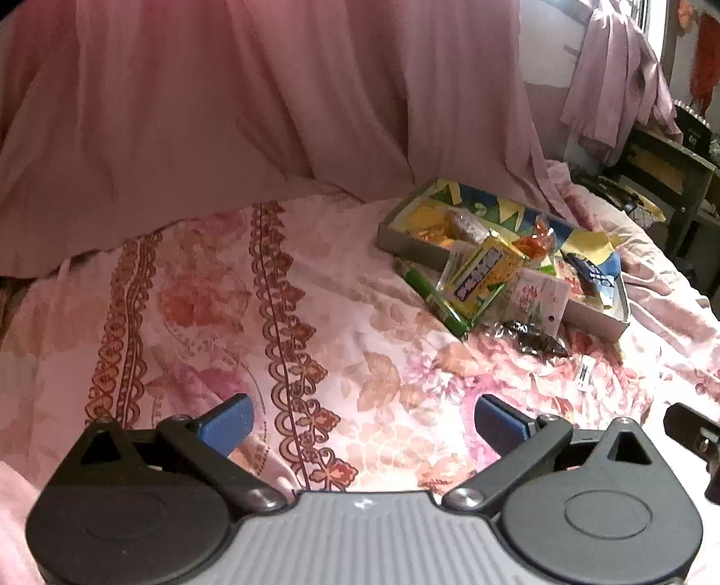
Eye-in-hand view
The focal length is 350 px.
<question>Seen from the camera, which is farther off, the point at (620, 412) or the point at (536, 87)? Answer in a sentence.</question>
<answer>The farther one is the point at (536, 87).</answer>
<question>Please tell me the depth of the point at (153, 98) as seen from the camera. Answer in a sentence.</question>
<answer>The depth is 430 millimeters.</answer>
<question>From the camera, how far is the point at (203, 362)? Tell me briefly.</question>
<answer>281 millimeters or so.</answer>
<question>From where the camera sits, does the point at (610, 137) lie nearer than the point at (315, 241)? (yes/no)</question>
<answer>No.</answer>
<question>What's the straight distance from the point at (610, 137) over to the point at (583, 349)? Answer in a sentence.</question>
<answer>The distance is about 723 millimeters.</answer>
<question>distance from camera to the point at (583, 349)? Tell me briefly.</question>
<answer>Depth: 350 millimeters.</answer>
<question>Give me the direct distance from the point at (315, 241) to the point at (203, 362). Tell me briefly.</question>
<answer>Best guess: 227 millimeters.</answer>
